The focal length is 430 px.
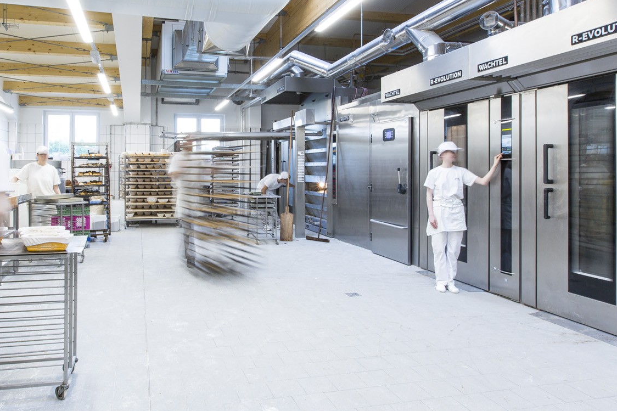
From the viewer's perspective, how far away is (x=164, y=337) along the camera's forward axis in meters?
3.20

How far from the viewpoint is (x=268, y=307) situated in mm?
4064

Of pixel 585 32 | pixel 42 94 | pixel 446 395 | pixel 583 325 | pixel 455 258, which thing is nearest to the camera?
pixel 446 395

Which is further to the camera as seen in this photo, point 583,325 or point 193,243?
point 193,243

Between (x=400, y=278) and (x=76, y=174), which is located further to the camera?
(x=76, y=174)

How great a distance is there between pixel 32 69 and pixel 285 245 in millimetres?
7299

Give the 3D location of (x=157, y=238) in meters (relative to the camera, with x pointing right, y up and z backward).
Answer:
(-2.86, -0.63, -7.74)

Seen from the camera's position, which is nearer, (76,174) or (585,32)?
(585,32)

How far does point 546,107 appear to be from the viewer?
418 cm

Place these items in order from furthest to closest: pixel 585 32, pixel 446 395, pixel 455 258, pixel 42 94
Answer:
pixel 42 94 → pixel 455 258 → pixel 585 32 → pixel 446 395

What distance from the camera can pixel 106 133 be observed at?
12.3 m

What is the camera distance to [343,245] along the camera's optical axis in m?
7.58

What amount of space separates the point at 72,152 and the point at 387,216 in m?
6.25

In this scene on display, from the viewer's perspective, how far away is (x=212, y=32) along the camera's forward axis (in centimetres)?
492

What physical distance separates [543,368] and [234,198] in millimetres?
3118

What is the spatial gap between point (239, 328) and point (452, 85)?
10.5ft

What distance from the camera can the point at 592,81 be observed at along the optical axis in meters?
3.81

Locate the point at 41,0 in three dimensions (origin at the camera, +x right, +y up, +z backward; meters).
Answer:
(-2.47, 1.90, -3.52)

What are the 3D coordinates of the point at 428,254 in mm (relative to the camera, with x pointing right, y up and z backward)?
(1452, -595, -5800)

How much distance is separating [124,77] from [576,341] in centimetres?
765

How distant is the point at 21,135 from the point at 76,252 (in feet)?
39.8

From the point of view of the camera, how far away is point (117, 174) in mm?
12189

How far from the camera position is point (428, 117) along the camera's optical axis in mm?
5545
